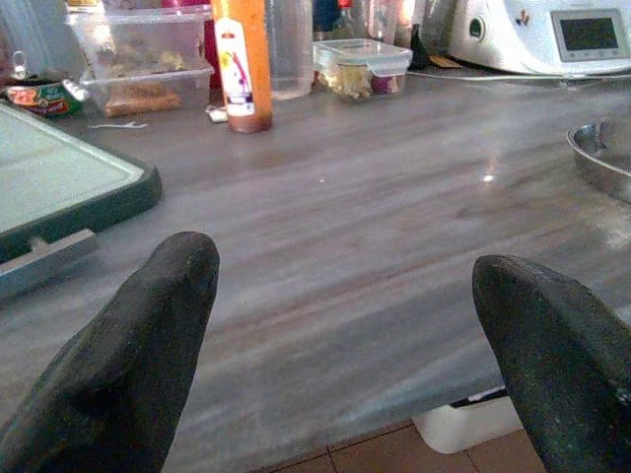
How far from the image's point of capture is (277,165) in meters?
0.371

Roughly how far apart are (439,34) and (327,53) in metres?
0.360

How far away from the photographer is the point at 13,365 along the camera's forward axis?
0.600ft

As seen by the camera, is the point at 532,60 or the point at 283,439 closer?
the point at 283,439

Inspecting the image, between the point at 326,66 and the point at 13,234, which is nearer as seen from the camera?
the point at 13,234

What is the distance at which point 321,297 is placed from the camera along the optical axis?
0.221 metres

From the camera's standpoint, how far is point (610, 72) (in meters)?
0.630

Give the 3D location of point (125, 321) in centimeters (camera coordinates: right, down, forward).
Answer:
(-3.2, 1.4, 6.4)

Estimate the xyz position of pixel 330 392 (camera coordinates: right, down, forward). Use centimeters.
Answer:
(0.4, 6.6, 17.1)

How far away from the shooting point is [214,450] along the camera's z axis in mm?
151

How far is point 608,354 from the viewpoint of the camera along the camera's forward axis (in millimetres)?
62

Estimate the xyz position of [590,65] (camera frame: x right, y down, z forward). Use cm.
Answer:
(41.2, -26.6, 61.2)

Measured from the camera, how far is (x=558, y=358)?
0.230ft

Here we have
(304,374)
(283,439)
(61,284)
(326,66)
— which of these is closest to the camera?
(283,439)

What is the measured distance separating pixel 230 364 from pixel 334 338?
51mm

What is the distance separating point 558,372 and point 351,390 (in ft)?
0.374

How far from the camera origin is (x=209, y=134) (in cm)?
44.6

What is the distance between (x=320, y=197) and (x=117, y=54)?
35.5 centimetres

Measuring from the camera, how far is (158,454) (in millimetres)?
70

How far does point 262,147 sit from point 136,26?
233mm

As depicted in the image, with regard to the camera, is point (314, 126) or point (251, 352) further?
point (314, 126)

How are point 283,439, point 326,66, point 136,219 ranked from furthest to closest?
point 326,66 > point 136,219 > point 283,439

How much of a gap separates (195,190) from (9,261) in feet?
0.478
